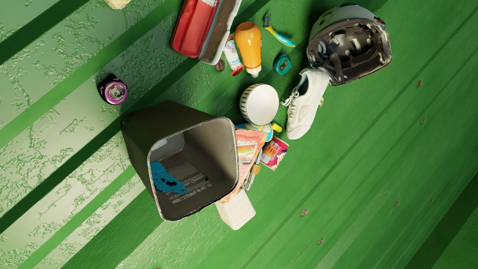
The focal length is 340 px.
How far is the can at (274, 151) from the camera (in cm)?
107.5
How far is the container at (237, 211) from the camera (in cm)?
103.2
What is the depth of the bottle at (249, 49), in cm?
89.3
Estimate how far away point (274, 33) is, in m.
0.932
